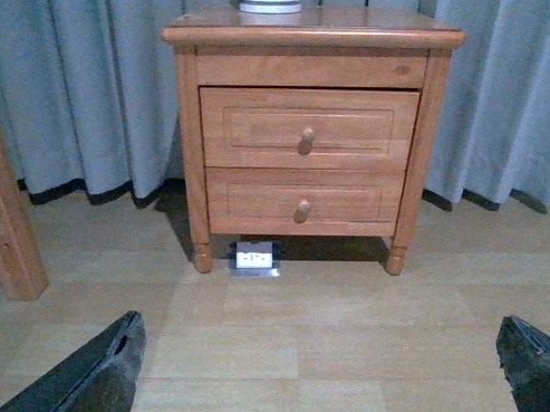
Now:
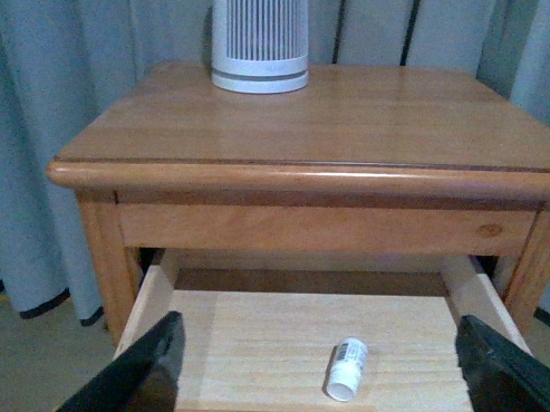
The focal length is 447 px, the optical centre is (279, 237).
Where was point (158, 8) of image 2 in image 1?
out of view
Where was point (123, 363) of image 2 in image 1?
on the gripper
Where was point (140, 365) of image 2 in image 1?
on the gripper
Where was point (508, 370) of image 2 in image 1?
on the gripper
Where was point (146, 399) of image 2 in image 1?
on the gripper
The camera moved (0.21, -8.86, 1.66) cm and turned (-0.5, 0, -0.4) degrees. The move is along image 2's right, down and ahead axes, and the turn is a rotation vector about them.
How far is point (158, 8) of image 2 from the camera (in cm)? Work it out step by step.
In image 1: out of view, so can't triangulate
Estimated depth ≈ 66.4 cm
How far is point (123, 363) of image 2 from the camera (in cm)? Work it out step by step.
In image 1: it moves with the camera, so can't triangulate
Estimated depth ≈ 8.1 cm
